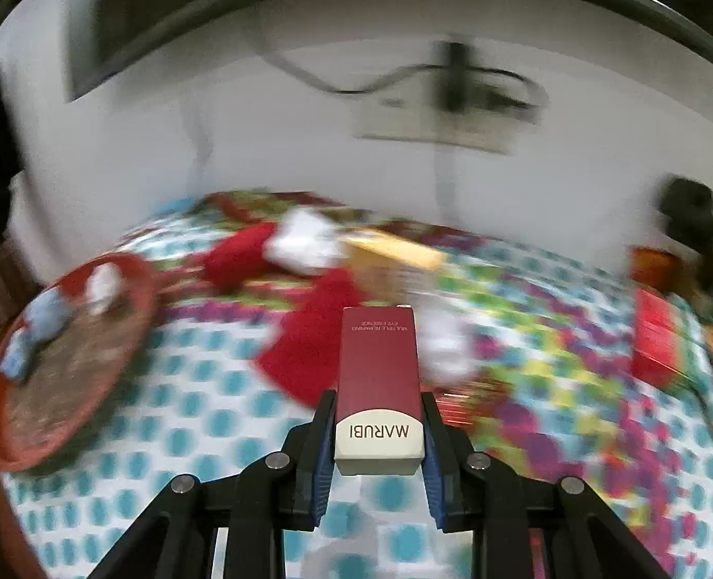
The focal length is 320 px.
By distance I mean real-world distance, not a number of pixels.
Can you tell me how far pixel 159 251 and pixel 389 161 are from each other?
0.32 metres

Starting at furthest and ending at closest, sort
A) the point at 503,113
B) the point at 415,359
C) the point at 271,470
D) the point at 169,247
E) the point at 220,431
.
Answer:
the point at 169,247, the point at 503,113, the point at 220,431, the point at 415,359, the point at 271,470

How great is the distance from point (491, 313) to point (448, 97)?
202 mm

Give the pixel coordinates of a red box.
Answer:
(658, 330)

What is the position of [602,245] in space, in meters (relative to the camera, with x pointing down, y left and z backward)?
(-0.062, -0.296, -0.300)

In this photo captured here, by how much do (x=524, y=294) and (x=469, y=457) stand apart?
249 millimetres

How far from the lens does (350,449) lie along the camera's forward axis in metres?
0.09

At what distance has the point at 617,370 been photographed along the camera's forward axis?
0.18 m

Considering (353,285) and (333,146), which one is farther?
(333,146)

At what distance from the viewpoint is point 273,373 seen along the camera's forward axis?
0.22 meters

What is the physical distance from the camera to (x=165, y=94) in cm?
37.4

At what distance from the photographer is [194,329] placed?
10.95 inches

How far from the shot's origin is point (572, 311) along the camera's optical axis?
0.26 m

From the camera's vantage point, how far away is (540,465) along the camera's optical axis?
0.511 ft

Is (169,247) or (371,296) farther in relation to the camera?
(169,247)

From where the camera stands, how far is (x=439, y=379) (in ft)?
0.67

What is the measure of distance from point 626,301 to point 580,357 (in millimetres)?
113

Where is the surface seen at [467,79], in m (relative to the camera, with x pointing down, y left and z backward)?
(-0.188, -0.093, -0.225)
